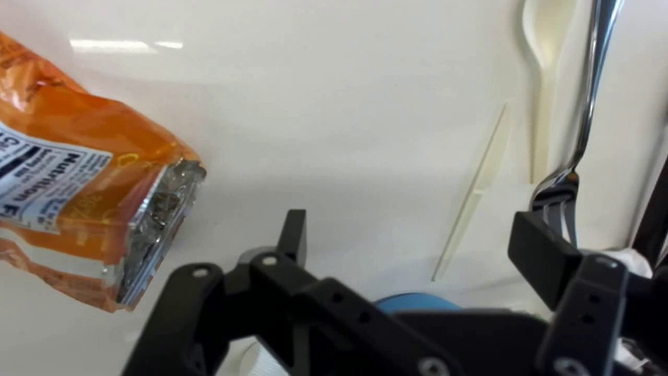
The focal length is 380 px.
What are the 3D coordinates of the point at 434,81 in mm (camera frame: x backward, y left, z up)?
(-228, -58, 64)

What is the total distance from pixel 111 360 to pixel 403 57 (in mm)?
276

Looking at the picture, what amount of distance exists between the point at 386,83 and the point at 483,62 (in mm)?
62

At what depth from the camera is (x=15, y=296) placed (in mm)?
221

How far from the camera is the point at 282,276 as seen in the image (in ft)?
0.352

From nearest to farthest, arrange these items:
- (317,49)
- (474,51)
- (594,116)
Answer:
(317,49)
(474,51)
(594,116)

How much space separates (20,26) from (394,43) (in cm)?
17.1

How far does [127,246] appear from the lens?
13.7cm

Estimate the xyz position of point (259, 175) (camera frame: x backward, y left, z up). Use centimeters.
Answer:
(-22.6, 4.6, 0.8)

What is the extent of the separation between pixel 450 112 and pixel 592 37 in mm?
101

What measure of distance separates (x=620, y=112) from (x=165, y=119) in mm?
311

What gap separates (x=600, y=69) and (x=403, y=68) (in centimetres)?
14.0

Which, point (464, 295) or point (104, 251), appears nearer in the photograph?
point (104, 251)

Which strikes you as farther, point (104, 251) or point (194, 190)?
point (194, 190)

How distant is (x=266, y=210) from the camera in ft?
0.786

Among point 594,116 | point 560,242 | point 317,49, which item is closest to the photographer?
point 560,242

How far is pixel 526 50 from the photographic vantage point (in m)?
0.234

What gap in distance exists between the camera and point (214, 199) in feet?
0.741

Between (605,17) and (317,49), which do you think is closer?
(317,49)

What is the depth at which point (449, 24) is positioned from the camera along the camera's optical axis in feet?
0.699

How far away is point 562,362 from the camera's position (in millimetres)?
70

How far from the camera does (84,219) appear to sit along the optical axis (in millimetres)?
126

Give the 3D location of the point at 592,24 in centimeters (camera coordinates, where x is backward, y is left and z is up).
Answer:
(-23.7, -15.8, 10.2)
